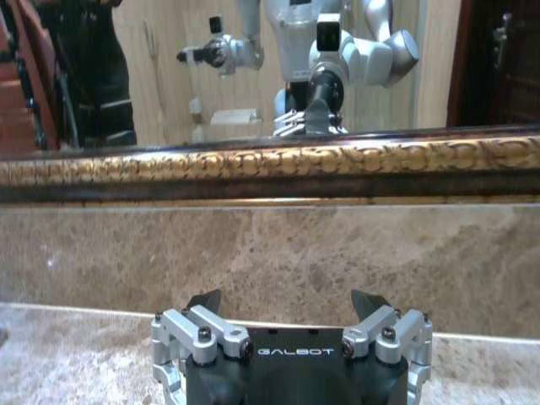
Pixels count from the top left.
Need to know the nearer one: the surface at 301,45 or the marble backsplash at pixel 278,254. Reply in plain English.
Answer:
Pretty sure it's the marble backsplash at pixel 278,254.
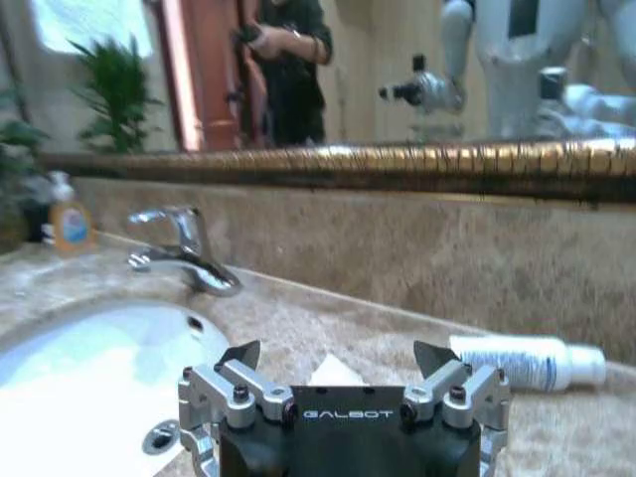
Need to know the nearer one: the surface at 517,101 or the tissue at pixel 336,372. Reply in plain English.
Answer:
Pretty sure it's the tissue at pixel 336,372.
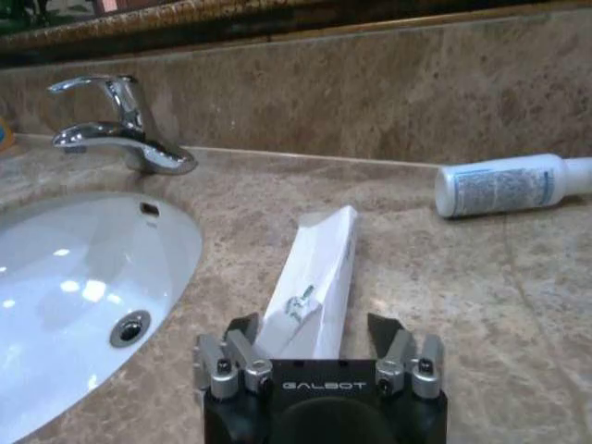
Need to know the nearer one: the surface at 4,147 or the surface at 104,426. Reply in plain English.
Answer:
Pretty sure it's the surface at 104,426.
